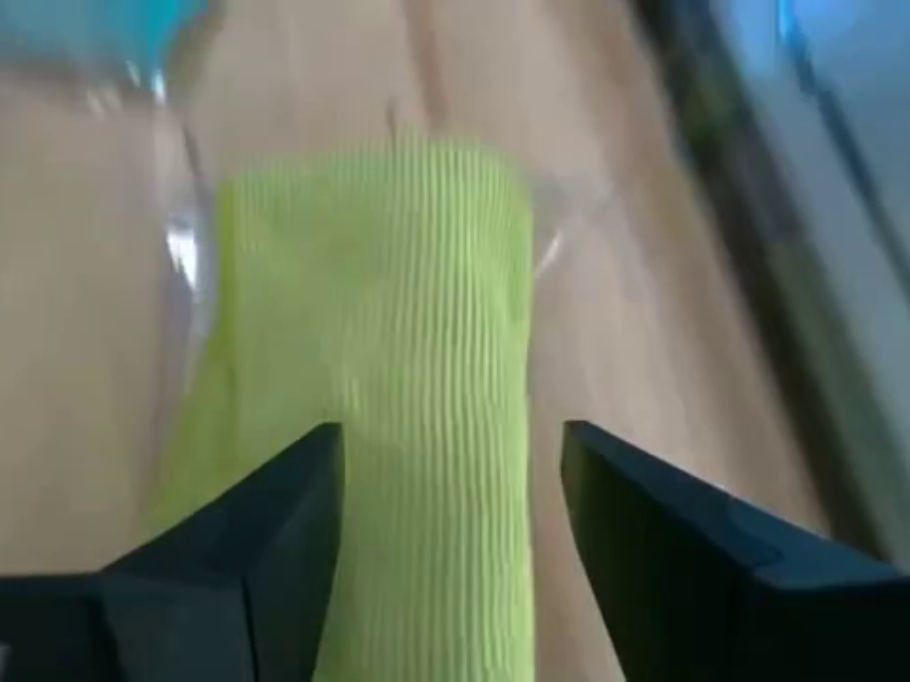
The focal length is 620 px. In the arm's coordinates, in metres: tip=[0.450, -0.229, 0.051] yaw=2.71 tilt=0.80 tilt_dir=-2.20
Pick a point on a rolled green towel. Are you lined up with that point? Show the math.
Rolled green towel: pixel (374, 341)
Going straight down, the gripper lands at: (447, 452)
Gap right in the picture ≈ -0.013 m
Gap up in the picture ≈ 0.021 m
Picture right, in the arm's axes = (cos(yaw), sin(yaw)) = (cos(2.71), sin(2.71)) = (-0.908, 0.418)
Picture up, in the arm's axes = (-sin(yaw), cos(yaw)) = (-0.418, -0.908)
Move = gap right * picture right + gap up * picture up = -0.013 * (-0.908, 0.418) + 0.021 * (-0.418, -0.908) = (0.003, -0.025) m
Target = tip + move = (0.450, -0.229) + (0.003, -0.025) = (0.453, -0.254) m
Length of the move = sqrt(0.003^2 + (-0.025)^2) = 0.025 m
Lined up (within 0.02 m)? 0.025 >= 0.02, so no
